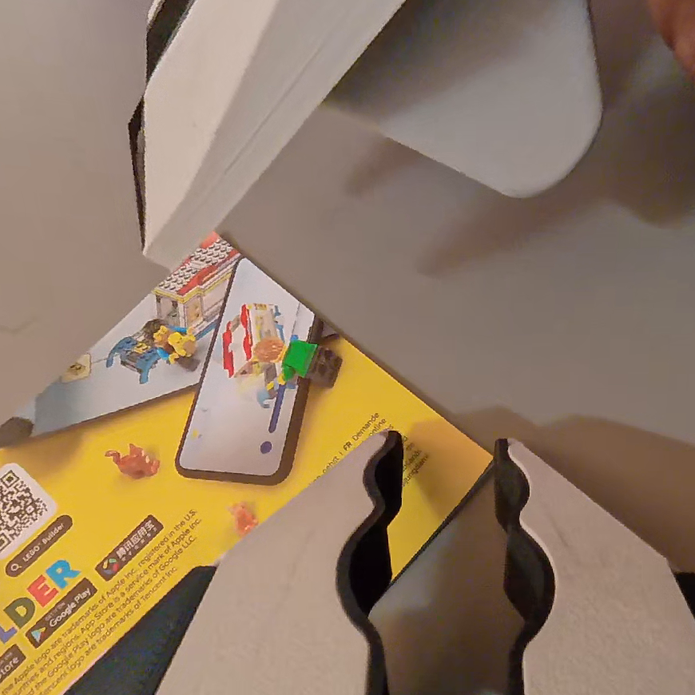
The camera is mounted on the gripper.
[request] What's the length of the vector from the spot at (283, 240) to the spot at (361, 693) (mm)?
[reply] 142 mm or so.
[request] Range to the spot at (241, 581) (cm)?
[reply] The camera is 9.1 cm from the spot at (241, 581).
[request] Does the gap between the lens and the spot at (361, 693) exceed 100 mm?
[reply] No
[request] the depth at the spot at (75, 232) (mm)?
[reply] It's roughly 210 mm from the lens.
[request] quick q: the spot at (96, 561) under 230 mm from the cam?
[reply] Yes
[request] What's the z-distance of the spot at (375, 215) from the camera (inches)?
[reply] Looks like 7.5 in.
